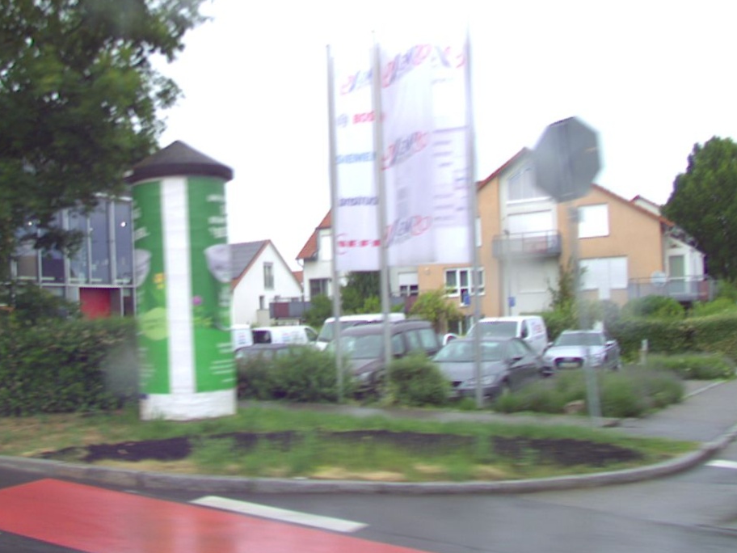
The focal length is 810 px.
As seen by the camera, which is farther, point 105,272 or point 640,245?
point 640,245

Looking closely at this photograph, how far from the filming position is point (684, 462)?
8.42 m

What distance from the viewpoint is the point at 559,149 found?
9.79m

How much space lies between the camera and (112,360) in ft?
36.2

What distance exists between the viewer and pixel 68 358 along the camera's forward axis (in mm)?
10605

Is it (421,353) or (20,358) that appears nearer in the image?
(20,358)

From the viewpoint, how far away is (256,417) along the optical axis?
365 inches

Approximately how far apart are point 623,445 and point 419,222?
6.33m

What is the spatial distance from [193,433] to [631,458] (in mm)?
4375

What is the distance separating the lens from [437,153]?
47.5 ft

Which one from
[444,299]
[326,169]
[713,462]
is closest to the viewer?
[713,462]

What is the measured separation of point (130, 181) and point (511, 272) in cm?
3858

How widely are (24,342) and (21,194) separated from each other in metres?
1.96

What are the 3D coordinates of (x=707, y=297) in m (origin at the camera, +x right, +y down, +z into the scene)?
(16.00, 1.10, 42.78)

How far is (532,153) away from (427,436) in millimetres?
3628

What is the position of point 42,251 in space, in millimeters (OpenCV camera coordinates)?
(-5298, -412, 12517)

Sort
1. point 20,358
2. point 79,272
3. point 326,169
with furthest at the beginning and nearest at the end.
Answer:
point 79,272, point 326,169, point 20,358

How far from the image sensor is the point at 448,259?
1420 centimetres

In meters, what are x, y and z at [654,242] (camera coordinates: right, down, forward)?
(13.98, -1.61, 44.09)

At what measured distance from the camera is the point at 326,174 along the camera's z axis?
601 inches

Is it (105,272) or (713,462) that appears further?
(105,272)

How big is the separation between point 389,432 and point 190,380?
264 centimetres

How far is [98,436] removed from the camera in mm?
8726
